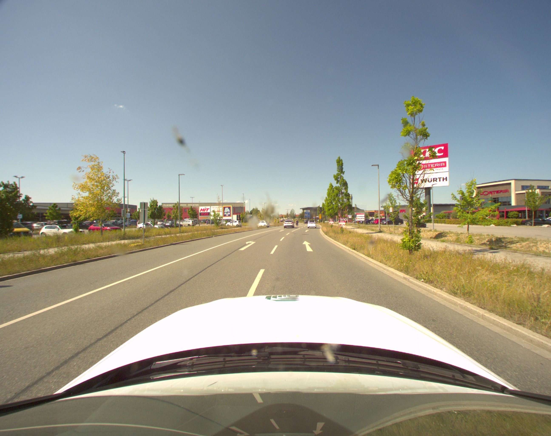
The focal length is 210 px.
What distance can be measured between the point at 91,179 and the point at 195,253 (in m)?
13.5

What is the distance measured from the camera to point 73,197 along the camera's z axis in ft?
51.8

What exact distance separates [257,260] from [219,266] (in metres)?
1.46

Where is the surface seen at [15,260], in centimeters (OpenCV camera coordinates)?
(-974, 159, 761)

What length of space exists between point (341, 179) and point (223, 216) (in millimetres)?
30566

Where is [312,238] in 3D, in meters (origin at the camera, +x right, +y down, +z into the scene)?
(2.75, 1.74, 16.94)

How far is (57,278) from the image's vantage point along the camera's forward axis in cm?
586

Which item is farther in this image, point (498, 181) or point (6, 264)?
point (498, 181)

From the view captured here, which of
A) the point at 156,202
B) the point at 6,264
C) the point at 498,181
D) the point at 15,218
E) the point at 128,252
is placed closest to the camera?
the point at 6,264

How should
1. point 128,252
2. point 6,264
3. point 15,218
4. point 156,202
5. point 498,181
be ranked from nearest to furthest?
point 6,264 < point 128,252 < point 15,218 < point 156,202 < point 498,181

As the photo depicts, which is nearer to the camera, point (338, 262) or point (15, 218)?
point (338, 262)

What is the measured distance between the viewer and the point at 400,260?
243 inches

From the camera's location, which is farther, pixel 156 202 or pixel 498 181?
pixel 498 181

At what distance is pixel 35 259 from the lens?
7.95 meters

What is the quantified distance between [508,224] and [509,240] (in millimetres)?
24816

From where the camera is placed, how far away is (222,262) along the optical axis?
729cm

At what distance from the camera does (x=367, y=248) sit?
29.0 ft

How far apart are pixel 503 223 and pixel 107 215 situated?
5257 cm

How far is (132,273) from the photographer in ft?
20.0

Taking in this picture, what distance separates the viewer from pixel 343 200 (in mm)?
19334

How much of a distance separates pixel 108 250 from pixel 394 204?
31.2 metres

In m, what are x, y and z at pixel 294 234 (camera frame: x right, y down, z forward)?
(1.64, 1.82, 21.98)

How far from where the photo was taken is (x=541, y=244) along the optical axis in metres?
13.8
